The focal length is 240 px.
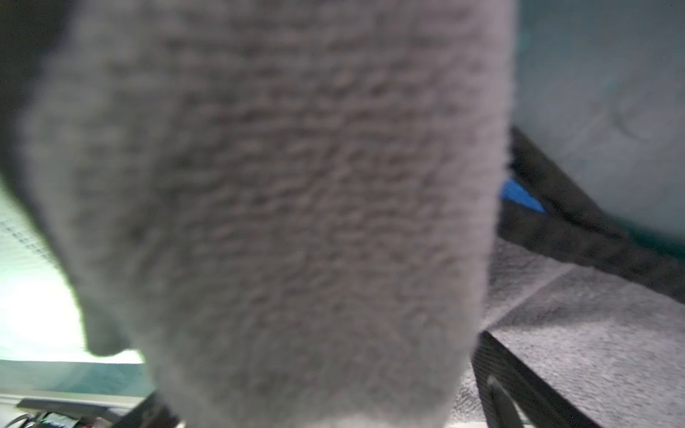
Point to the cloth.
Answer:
(296,186)

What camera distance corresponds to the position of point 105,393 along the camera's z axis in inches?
11.04

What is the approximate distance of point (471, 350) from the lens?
0.062 metres

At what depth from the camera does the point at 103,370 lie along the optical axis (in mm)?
234

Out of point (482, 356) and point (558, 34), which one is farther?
point (482, 356)

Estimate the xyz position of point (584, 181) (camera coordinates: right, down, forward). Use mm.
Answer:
(67, -8, 66)

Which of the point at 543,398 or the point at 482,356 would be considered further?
the point at 482,356

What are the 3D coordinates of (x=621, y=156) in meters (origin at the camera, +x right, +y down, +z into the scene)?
(0.072, -0.013, 0.062)

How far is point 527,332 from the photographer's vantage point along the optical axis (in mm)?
100

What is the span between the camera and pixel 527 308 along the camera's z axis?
9.3 centimetres

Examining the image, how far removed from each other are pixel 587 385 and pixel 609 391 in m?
0.011

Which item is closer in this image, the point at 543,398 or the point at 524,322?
the point at 543,398

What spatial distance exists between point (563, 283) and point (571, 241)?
21mm

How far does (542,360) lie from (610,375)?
29 mm

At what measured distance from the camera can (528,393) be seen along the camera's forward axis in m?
0.066

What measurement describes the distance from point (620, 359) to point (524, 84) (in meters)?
0.120

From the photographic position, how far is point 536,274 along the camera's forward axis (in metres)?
0.079

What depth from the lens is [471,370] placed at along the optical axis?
0.120 metres
